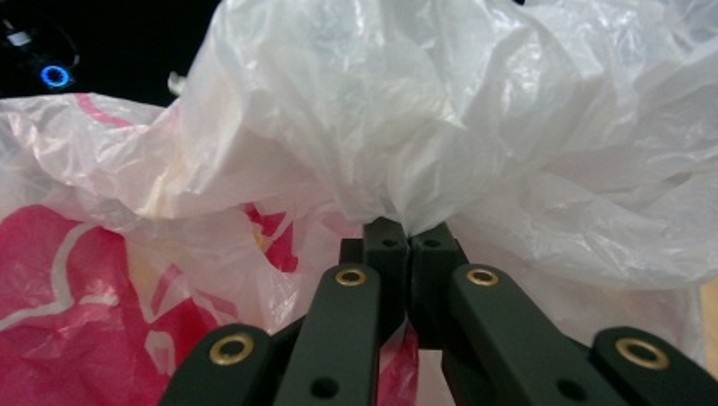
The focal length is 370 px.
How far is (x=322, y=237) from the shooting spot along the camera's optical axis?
0.485ft

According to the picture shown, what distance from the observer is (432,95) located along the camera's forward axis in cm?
8.6

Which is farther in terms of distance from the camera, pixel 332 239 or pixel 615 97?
pixel 332 239

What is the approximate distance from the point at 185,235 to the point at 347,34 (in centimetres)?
11.6

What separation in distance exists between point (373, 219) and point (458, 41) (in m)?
0.049

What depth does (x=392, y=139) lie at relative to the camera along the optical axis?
87mm

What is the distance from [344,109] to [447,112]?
0.024 metres

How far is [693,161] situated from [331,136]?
114mm

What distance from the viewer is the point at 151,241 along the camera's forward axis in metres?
0.161

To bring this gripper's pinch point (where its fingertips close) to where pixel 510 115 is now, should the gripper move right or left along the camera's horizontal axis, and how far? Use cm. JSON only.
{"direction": "right", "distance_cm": 2.8}

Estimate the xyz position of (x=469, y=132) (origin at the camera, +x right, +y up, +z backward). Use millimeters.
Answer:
(26, 17, -87)

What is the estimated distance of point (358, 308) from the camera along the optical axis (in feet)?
0.219

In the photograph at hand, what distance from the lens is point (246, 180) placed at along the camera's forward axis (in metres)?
0.107

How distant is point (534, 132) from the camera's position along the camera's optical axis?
91mm

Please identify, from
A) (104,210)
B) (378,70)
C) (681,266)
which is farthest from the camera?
(104,210)

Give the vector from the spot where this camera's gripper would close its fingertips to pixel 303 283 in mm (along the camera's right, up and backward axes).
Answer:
(-32, -28, -44)

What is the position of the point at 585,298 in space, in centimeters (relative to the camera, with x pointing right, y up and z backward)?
(9.9, -4.2, -16.0)

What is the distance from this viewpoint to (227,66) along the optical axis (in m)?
0.088

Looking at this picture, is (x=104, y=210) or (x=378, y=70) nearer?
(x=378, y=70)

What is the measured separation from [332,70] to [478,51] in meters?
0.036

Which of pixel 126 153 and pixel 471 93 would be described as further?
pixel 126 153

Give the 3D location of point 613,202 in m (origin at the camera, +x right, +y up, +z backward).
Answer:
(0.087, 0.000, -0.124)

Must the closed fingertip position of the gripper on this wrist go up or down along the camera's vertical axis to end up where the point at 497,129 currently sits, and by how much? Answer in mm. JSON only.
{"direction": "up", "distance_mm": 24}

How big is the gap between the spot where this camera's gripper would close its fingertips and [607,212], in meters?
0.076

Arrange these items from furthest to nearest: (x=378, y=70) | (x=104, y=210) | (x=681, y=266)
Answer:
(x=104, y=210), (x=681, y=266), (x=378, y=70)

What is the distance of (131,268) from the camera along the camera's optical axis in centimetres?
16.7
